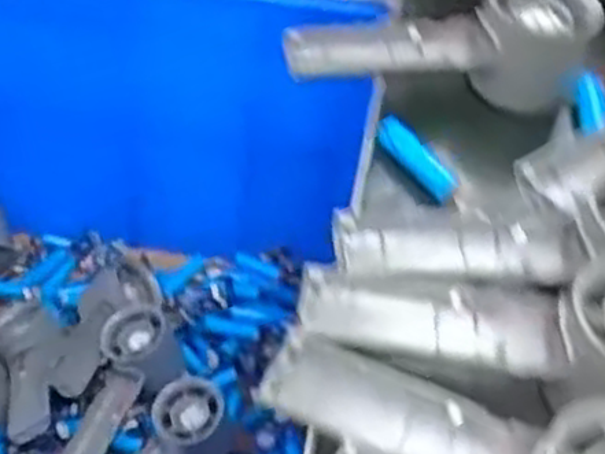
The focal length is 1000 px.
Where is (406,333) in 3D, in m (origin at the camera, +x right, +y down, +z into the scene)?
(0.041, 0.042, 0.397)

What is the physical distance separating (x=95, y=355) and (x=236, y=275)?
0.524 ft

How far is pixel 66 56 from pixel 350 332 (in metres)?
0.499

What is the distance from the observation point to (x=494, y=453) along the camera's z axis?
0.372 metres

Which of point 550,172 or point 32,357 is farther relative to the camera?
point 32,357

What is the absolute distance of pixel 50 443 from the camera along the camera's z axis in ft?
2.653

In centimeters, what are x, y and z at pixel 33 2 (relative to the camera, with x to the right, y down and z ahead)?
(-20.5, -17.2, 75.2)

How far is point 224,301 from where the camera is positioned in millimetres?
884

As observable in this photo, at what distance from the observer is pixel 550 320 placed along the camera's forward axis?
1.336ft

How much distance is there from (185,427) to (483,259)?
41.3 centimetres

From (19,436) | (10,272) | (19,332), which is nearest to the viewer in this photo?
(19,436)

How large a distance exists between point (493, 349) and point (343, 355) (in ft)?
0.205

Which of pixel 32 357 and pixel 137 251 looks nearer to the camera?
pixel 32 357

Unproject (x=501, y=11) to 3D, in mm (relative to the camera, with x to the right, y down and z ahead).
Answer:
(101, -109, 507)

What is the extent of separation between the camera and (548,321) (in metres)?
0.410

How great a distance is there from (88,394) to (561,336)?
1.657 ft

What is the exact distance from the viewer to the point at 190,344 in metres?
0.873

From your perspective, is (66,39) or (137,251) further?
(137,251)

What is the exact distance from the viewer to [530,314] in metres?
0.416

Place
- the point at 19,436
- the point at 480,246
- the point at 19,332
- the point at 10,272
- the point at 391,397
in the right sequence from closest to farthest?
1. the point at 391,397
2. the point at 480,246
3. the point at 19,436
4. the point at 19,332
5. the point at 10,272

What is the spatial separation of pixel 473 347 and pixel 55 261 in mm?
602

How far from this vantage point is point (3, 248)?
0.902 metres

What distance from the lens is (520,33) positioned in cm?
50.2
